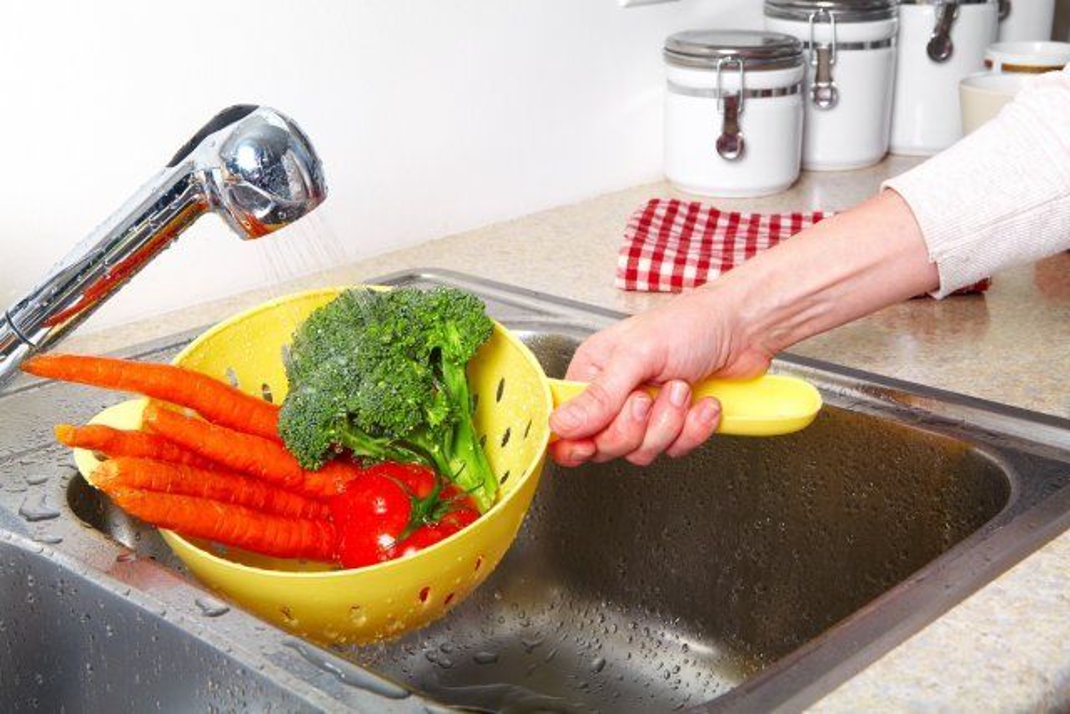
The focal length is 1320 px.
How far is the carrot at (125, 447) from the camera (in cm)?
82.0
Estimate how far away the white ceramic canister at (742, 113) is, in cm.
161.0
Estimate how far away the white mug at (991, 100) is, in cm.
147.2
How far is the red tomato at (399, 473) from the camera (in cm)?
89.4
